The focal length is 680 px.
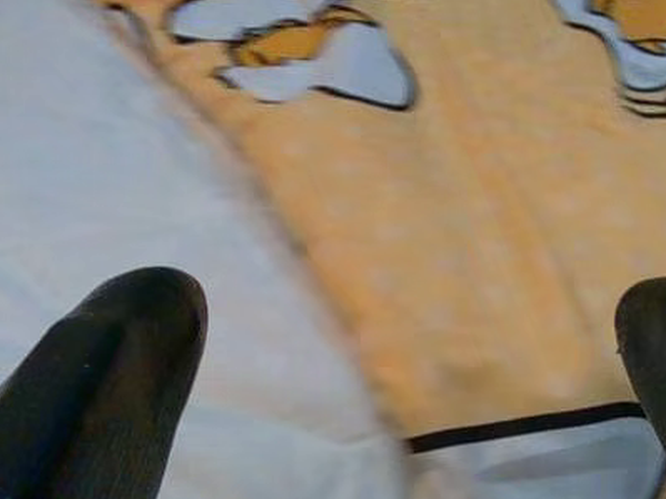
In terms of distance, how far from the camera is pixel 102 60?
0.478 metres

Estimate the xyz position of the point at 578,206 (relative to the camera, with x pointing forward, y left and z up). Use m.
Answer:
(0.339, -0.124, 0.022)

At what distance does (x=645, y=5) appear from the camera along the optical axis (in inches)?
20.00

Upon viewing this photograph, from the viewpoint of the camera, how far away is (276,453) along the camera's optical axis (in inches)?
9.83

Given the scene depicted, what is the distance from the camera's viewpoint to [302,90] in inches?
16.35

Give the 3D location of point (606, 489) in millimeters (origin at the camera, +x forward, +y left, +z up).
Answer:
(275, -112, -98)

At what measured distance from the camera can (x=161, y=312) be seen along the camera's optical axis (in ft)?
0.295

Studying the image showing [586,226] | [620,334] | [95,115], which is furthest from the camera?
[95,115]

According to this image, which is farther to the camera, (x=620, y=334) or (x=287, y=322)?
(x=287, y=322)

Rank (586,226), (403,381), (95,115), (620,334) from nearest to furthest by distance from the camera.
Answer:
(620,334), (403,381), (586,226), (95,115)

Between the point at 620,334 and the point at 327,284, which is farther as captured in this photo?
the point at 327,284

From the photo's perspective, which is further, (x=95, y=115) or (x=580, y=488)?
(x=95, y=115)

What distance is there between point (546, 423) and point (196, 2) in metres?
0.407

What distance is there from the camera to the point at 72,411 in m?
0.066

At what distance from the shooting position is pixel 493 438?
266 millimetres

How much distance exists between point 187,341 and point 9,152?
1.113 feet

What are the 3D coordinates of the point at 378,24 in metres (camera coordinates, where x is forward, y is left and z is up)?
(0.462, -0.031, 0.154)

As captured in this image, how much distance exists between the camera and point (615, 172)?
1.164ft

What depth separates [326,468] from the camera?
25.0cm

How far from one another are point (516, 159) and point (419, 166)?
54mm

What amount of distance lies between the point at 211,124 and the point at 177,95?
1.80 inches

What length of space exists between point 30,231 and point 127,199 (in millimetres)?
47

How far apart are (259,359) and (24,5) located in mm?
431
